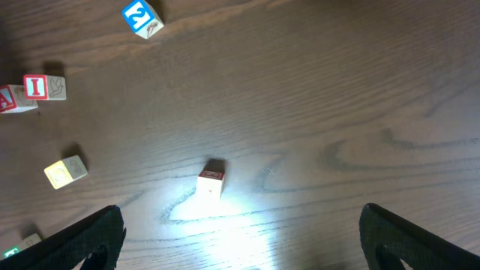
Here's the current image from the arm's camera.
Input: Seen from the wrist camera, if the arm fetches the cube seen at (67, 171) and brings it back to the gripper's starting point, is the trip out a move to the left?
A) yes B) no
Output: A
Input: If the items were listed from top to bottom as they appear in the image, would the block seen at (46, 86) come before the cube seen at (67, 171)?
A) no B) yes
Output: B
